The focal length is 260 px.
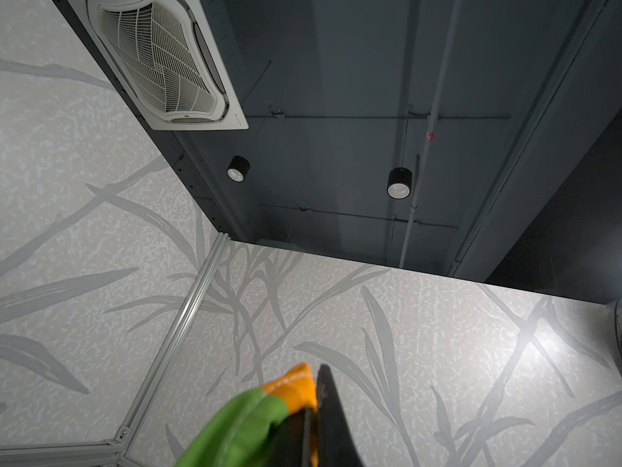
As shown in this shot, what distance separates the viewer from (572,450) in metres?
0.495

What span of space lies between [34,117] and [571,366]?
1.081 m

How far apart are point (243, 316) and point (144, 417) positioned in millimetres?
312

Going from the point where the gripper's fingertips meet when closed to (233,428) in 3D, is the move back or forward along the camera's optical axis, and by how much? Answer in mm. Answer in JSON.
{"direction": "back", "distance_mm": 21}

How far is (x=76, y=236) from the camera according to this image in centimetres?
47.5

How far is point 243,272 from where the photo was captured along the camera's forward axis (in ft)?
2.683

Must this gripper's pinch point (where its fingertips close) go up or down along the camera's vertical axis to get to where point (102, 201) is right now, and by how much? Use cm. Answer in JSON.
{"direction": "up", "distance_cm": 10.9}

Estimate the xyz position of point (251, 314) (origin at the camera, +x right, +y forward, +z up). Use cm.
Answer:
(-17.0, 74.1, -21.4)

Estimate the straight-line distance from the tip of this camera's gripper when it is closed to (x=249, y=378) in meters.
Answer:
0.646

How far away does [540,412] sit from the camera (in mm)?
531

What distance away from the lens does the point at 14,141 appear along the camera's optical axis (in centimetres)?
38.0

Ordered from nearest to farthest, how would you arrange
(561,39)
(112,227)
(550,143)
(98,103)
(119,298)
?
(98,103) → (112,227) → (119,298) → (561,39) → (550,143)

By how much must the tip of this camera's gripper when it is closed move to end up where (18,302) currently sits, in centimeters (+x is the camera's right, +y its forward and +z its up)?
(-46.3, 31.5, -5.2)

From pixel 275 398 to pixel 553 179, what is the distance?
278.5 centimetres

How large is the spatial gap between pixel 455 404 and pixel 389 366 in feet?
0.468

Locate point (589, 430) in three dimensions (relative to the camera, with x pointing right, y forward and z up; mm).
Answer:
(532, 507, -351)

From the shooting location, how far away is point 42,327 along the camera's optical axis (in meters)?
0.443

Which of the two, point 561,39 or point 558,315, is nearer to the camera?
point 558,315

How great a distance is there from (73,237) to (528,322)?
3.177 ft

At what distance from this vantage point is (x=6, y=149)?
1.225ft

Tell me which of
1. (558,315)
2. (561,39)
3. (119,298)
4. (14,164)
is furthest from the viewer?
(561,39)

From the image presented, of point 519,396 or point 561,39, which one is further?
point 561,39

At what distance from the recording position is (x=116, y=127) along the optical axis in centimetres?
51.2

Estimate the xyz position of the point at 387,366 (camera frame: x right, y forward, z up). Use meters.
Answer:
(0.178, 0.618, -0.292)

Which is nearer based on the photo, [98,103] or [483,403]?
[98,103]

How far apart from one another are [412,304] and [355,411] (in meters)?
0.276

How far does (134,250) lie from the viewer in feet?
1.934
